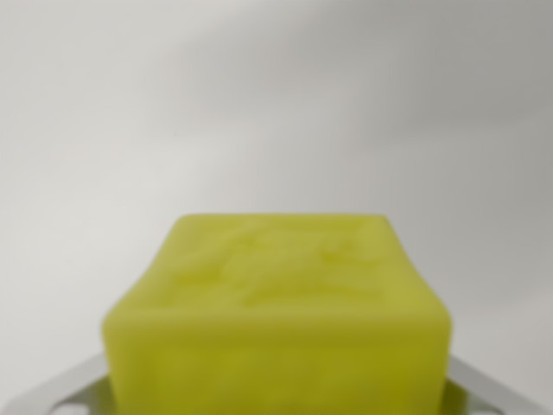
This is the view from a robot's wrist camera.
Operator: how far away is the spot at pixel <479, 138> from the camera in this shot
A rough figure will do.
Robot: Approximately 9 inches.
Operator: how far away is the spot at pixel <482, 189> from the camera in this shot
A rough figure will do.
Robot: Approximately 10 inches.
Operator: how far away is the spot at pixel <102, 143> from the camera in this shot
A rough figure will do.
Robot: Approximately 9 inches.
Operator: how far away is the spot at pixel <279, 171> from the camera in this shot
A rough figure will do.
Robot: Approximately 10 inches.
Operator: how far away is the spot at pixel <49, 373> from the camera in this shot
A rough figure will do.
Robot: Approximately 11 inches.
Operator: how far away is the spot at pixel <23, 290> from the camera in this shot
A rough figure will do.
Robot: Approximately 11 inches.
